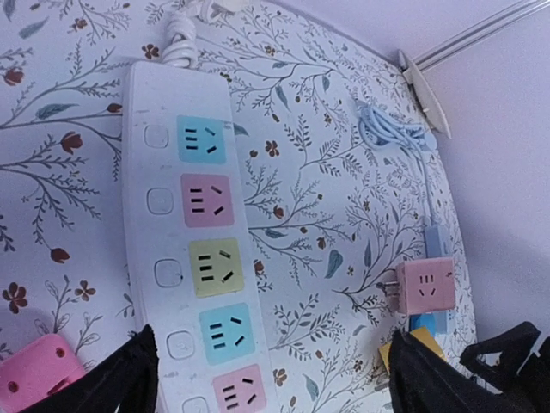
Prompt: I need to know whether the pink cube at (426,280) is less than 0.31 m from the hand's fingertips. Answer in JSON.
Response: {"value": true}

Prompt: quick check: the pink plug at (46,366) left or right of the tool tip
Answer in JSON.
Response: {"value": "left"}

